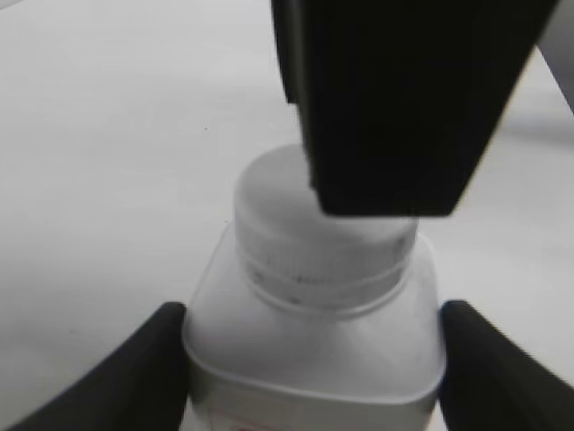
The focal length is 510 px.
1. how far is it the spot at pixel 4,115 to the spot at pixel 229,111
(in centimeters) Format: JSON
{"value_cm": 16.1}
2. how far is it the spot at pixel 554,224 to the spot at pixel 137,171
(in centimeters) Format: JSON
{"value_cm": 24.8}
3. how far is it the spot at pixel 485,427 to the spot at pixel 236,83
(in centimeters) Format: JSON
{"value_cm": 37.0}
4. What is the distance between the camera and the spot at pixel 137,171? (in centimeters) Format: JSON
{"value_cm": 32.2}
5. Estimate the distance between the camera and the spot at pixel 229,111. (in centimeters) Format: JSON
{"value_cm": 38.4}
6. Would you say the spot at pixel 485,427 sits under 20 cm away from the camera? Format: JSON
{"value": true}
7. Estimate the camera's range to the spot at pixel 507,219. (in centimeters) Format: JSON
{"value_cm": 28.8}
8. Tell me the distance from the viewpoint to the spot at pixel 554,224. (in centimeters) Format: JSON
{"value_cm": 28.5}
